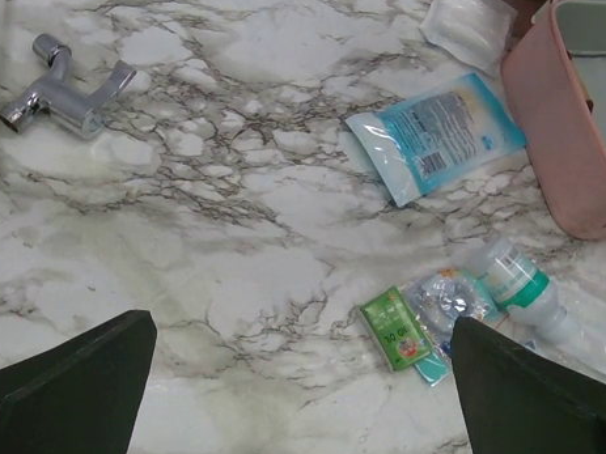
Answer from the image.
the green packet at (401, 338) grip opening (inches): 1.4
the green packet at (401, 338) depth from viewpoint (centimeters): 39.5
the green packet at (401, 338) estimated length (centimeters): 5.8
